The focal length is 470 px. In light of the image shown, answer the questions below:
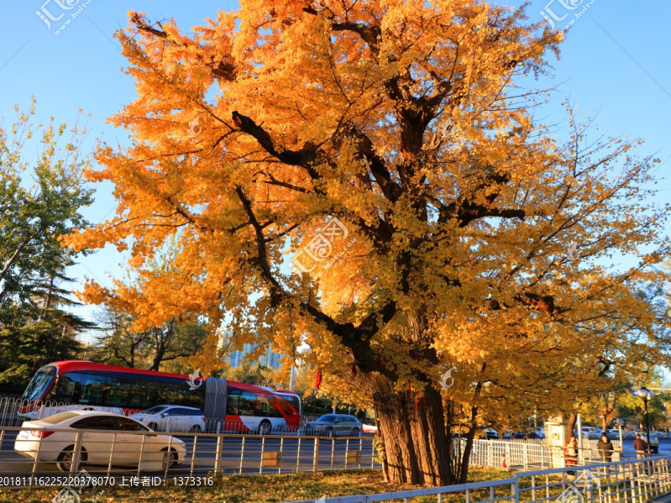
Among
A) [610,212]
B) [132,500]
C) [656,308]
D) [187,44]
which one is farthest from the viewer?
[656,308]

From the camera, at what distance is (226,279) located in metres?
7.89

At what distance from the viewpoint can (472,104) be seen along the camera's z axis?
32.6 feet

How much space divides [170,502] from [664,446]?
49.2m

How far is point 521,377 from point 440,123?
6.30 m

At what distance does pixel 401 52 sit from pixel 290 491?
34.6 ft

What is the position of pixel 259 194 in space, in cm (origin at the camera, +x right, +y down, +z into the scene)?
(-199, -150, 1220)

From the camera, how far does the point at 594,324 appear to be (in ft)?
36.0

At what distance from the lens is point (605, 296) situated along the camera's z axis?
32.7 feet

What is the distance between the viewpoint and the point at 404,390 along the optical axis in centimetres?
1066

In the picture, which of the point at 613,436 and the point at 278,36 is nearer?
the point at 278,36

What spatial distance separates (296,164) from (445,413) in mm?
7419

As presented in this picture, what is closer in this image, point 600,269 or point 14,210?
point 600,269

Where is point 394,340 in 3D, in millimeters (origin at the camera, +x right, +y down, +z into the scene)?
(1449, 2205, 11604)

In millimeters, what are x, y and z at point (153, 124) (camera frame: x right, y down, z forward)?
(-3877, -2695, 9809)

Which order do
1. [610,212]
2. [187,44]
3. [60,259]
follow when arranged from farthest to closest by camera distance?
[60,259] → [187,44] → [610,212]

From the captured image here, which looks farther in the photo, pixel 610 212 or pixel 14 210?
pixel 14 210

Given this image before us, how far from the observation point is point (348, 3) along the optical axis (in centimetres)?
1212

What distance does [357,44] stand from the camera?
13.1m

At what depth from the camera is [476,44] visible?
10.4 metres

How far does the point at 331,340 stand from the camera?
8345mm

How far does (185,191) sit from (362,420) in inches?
1814

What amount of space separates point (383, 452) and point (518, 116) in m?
8.89
